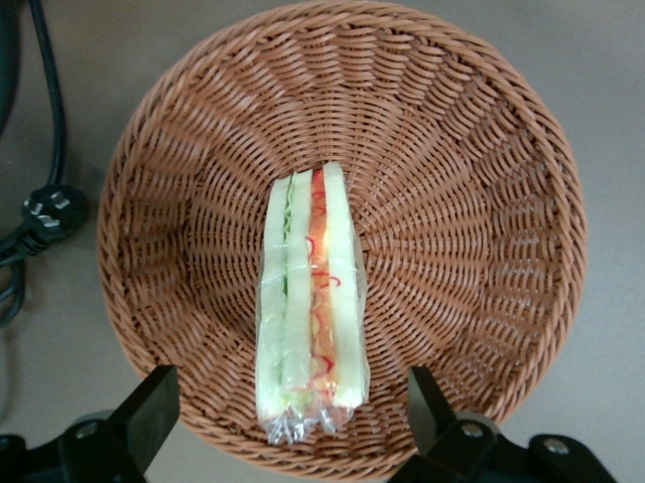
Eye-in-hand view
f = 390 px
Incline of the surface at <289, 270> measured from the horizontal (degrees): 47
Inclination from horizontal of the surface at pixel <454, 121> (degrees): 64
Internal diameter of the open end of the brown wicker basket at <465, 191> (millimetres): 270
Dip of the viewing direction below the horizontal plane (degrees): 84
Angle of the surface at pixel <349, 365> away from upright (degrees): 48
